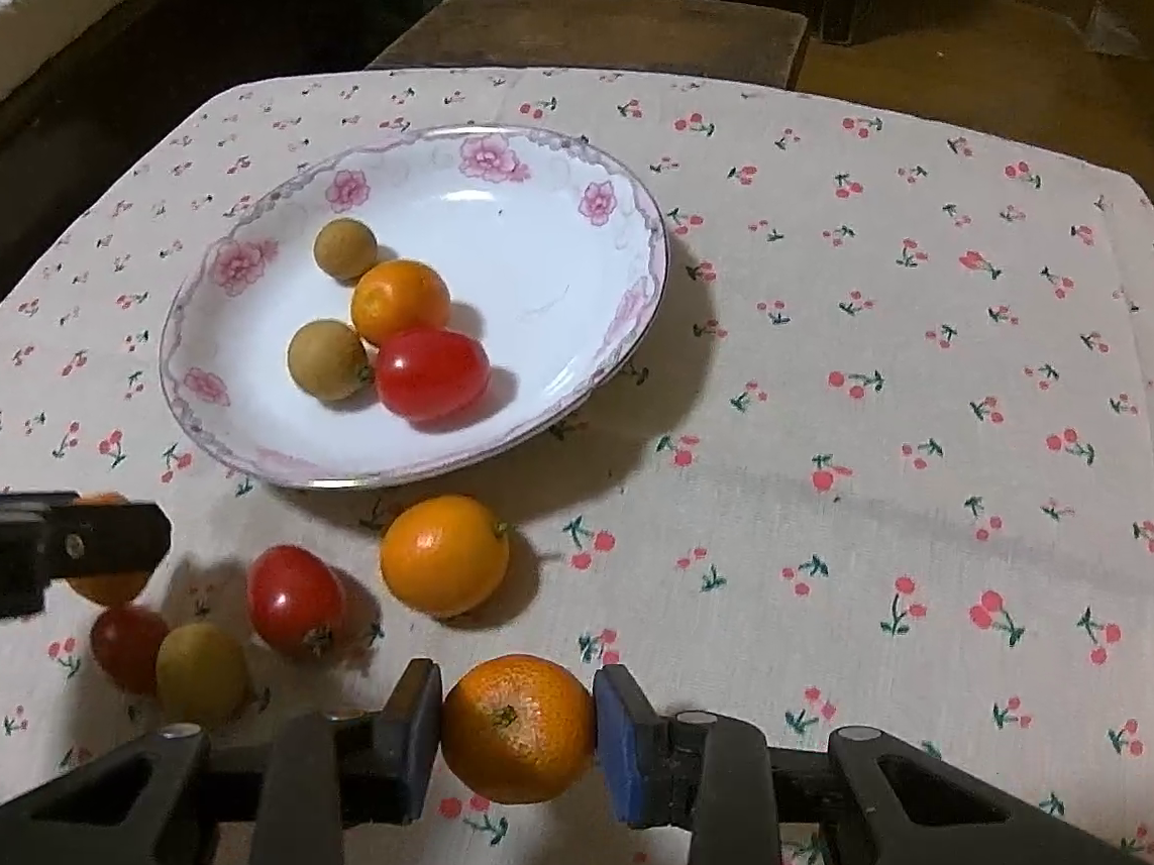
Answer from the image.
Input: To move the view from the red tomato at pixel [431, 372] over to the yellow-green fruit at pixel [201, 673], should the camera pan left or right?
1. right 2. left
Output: 2
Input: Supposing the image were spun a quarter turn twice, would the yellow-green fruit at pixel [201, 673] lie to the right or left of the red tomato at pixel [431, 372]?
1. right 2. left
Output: 1
